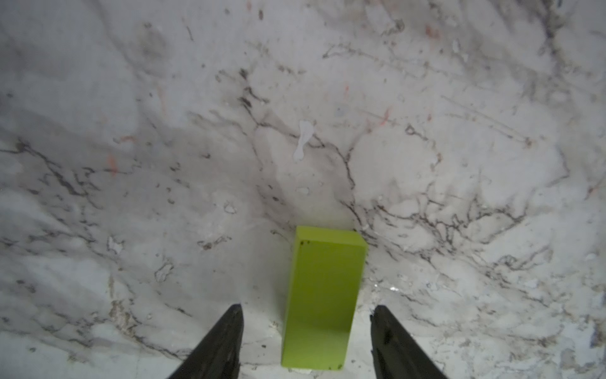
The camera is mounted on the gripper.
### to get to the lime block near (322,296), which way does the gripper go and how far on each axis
Right 0.7 cm / up 1.1 cm / back 0.0 cm

